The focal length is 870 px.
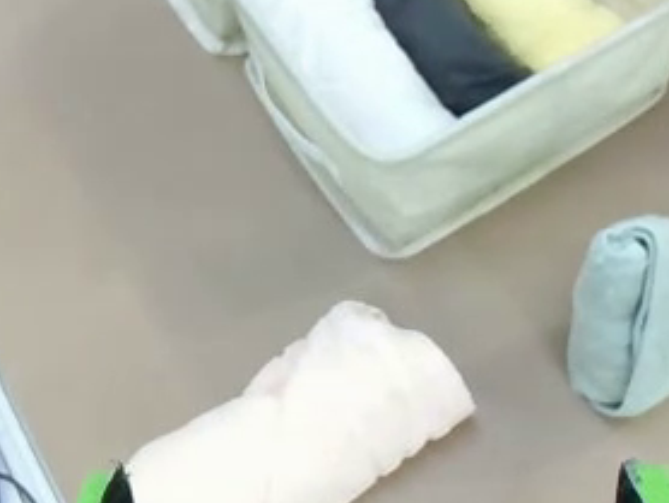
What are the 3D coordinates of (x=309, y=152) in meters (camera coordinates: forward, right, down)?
(0.611, -0.018, -0.069)

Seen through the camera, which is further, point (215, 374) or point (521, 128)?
point (215, 374)

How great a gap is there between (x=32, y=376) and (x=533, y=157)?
0.394 m

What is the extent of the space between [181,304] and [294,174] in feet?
0.429

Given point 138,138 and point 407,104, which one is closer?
point 407,104

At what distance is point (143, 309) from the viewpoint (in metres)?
0.630

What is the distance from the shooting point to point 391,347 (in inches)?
20.96

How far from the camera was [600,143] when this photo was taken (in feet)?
2.150

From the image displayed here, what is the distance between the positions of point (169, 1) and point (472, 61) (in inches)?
11.58

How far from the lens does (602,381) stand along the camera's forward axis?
533 millimetres

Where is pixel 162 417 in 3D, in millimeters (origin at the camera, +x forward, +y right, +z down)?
(597, -121, 116)

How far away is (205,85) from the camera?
2.303 ft

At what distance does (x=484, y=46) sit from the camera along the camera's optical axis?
0.604 meters

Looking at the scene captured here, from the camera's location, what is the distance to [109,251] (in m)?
0.649

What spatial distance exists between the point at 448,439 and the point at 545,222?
17.7 centimetres

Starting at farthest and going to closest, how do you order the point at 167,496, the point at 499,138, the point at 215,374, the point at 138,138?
the point at 138,138, the point at 215,374, the point at 499,138, the point at 167,496

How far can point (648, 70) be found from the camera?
0.590 m

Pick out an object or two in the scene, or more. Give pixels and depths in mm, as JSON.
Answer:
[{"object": "bin", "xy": [443, 176], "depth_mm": 547}]
